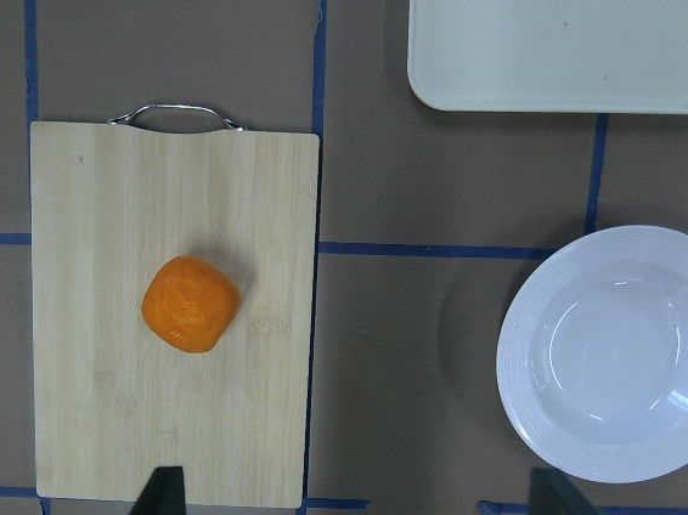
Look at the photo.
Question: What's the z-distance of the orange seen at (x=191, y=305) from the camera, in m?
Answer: 0.427 metres.

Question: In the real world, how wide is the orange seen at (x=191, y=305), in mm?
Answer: Best guess: 69 millimetres.

